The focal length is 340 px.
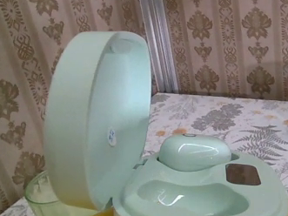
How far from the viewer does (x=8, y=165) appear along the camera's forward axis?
59.0cm

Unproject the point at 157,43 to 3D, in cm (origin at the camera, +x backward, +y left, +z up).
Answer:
(-87.0, -3.7, 16.3)

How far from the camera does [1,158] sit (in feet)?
1.902

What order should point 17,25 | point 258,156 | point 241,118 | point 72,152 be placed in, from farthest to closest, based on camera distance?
1. point 241,118
2. point 17,25
3. point 258,156
4. point 72,152

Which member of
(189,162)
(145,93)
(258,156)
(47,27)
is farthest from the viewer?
(47,27)

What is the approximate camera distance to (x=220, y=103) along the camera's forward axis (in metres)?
0.760

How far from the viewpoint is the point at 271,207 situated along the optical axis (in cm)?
6.6

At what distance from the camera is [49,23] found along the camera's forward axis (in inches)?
24.89

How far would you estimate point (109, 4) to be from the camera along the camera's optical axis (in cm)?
75.1

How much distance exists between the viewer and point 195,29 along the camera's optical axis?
2.675ft

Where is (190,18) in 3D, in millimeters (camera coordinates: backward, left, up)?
(-809, -114, 216)

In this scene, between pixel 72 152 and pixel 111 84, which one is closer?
pixel 72 152

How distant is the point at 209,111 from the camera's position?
730 millimetres

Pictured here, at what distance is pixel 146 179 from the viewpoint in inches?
3.17

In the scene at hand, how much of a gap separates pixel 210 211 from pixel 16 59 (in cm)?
56.9

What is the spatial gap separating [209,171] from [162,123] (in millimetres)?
642

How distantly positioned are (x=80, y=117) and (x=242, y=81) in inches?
30.88

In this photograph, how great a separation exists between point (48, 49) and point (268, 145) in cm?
42.6

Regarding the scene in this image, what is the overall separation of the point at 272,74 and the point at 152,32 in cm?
31.5

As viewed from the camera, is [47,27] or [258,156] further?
[47,27]

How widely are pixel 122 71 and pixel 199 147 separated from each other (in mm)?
30

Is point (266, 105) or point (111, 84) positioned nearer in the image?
point (111, 84)

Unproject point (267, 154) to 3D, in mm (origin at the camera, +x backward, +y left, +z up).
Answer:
(-543, -206, -78)
